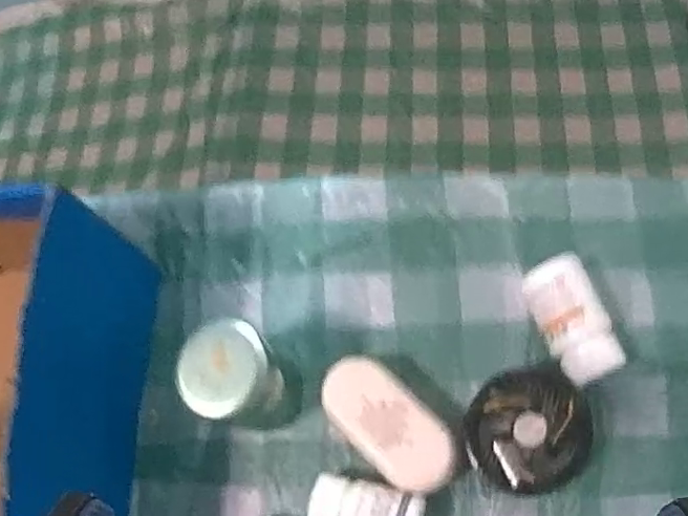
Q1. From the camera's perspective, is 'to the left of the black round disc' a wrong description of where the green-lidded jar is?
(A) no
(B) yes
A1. (A)

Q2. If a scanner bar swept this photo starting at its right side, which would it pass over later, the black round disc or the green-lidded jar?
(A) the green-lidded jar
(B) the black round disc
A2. (A)

